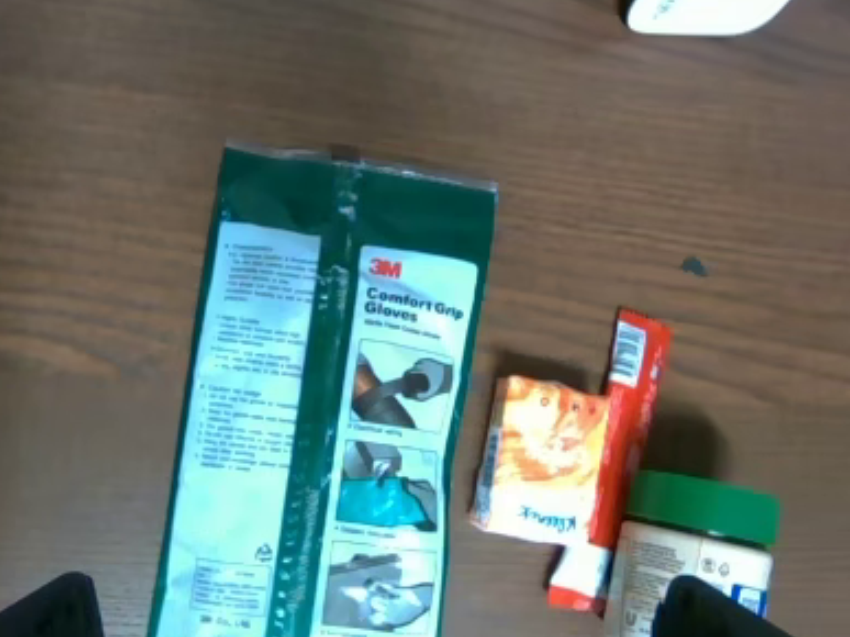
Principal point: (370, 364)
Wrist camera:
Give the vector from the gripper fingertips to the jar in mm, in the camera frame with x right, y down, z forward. (144, 36, 213)
